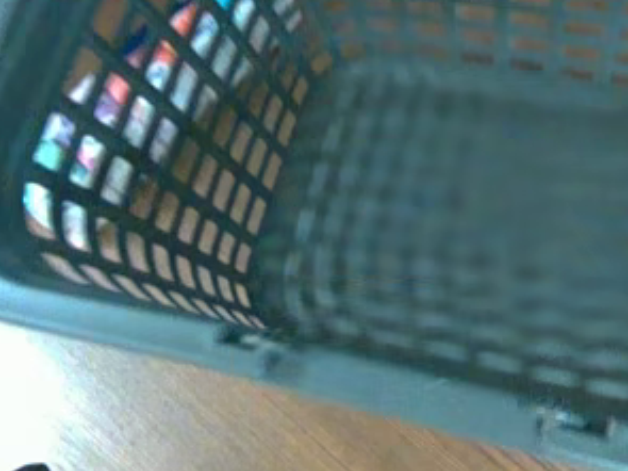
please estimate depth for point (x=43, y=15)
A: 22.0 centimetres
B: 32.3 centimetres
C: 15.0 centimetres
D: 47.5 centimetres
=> B
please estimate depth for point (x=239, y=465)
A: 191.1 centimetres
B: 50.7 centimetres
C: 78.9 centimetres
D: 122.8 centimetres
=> B
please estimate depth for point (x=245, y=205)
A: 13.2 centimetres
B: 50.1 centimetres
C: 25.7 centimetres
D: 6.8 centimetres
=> B
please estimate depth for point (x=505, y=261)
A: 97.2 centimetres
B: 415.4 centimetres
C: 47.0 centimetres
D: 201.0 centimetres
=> C
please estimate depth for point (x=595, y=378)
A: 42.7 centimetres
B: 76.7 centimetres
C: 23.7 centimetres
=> A
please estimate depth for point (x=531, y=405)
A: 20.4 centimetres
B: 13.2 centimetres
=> A
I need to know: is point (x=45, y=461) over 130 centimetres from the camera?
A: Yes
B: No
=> B
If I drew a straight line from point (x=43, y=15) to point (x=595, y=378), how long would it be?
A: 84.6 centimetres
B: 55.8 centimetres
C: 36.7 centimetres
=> C
